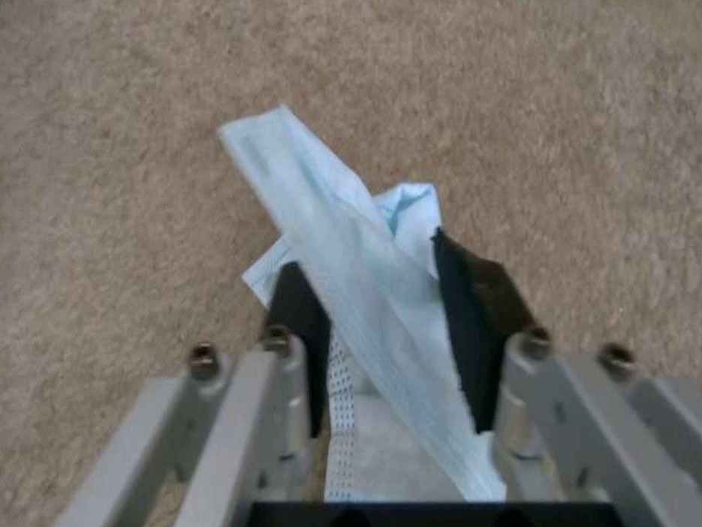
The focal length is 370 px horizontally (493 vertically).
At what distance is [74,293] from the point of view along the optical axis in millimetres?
147

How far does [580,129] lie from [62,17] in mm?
267

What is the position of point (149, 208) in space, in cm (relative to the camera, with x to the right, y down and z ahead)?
(-8.6, -1.8, 15.7)

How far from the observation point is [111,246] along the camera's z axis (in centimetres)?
15.2

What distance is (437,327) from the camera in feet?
0.435

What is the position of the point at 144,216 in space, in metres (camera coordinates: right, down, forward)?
(-0.088, -0.015, 0.156)

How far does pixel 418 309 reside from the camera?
0.133 metres

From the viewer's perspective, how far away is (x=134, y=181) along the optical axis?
0.162m

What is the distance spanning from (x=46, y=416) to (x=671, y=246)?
9.68 inches

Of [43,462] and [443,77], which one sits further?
[443,77]

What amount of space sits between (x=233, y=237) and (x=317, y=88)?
0.068 meters

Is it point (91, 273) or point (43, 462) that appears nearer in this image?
point (43, 462)

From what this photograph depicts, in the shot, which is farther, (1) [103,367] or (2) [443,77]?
(2) [443,77]

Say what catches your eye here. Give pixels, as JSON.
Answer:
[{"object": "blue wrapper", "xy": [354, 271]}]

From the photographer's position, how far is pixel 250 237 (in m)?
0.152

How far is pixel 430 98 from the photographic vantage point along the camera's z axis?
0.566 ft

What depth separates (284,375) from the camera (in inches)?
3.11

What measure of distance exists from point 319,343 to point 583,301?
0.112 metres
